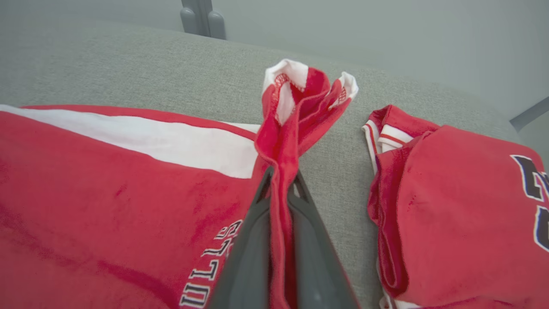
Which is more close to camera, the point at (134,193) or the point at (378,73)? point at (134,193)
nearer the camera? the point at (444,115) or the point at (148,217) point at (148,217)
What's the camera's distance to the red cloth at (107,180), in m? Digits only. 0.147
